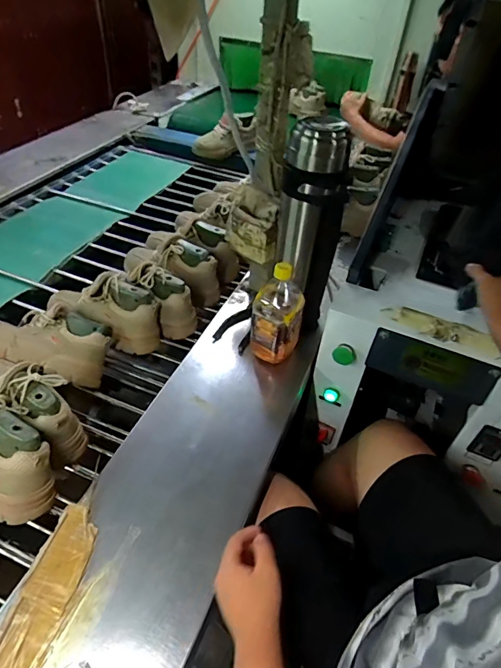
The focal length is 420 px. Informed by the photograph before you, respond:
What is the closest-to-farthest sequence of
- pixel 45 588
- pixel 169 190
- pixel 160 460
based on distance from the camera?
pixel 45 588, pixel 160 460, pixel 169 190

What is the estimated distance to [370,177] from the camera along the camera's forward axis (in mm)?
1364

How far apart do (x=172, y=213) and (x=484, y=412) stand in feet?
3.576

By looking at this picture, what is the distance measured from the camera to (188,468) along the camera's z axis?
2.150ft

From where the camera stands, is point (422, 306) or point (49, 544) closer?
point (49, 544)

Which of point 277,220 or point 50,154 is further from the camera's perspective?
point 50,154

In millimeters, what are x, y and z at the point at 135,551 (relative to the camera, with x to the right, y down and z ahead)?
(-160, 302, 568)

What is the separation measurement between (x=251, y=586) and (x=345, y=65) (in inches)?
97.22

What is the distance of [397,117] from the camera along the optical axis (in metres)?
1.722

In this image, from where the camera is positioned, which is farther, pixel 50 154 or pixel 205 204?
pixel 50 154

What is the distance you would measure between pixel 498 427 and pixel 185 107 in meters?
2.197

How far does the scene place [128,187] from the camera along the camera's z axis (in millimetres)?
1708

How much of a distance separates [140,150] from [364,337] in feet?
5.102

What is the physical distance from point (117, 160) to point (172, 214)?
2.028ft

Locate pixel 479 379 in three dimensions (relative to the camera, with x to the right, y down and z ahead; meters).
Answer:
(0.390, 0.078, 0.702)

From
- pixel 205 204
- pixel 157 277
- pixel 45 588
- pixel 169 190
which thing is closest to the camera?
pixel 45 588

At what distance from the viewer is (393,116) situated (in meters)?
1.683

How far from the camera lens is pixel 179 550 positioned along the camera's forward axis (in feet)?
1.876

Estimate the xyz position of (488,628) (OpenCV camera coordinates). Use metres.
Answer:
(0.170, 0.211, 0.290)

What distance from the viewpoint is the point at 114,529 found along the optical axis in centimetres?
58.6

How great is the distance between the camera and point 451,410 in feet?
3.602

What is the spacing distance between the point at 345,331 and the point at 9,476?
0.582 meters

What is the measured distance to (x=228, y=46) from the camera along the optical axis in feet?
7.993
